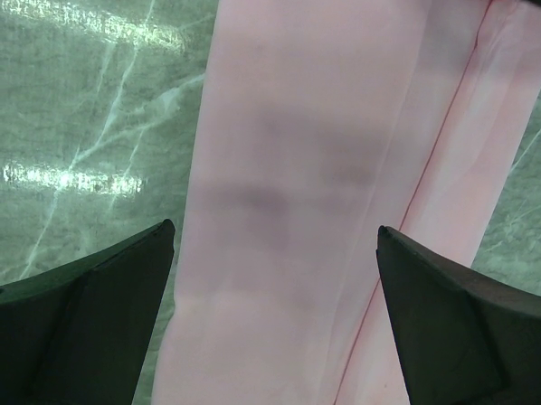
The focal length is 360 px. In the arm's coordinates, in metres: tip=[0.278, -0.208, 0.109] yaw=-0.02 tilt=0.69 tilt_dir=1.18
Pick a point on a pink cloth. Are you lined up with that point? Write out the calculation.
Pink cloth: at (371, 95)
Where the gripper would land if lowered vertically: (240, 182)
Error right in the image ≈ 0.092 m
Error up in the image ≈ 0.059 m
Image right, in the arm's axes = (cos(yaw), sin(yaw)) = (cos(-0.02), sin(-0.02)) = (1.000, -0.020)
Image up, in the arm's axes = (-sin(yaw), cos(yaw)) = (0.020, 1.000)
Move = error right · image right + error up · image up = 0.092 · (1.000, -0.020) + 0.059 · (0.020, 1.000) = (0.093, 0.057) m
New position = tip + move = (0.278, -0.208) + (0.093, 0.057) = (0.371, -0.151) m
Distance to move = √(0.093² + 0.057²) = 0.109 m
Lined up (within 0.02 m)? 0.109 ≥ 0.02, so no
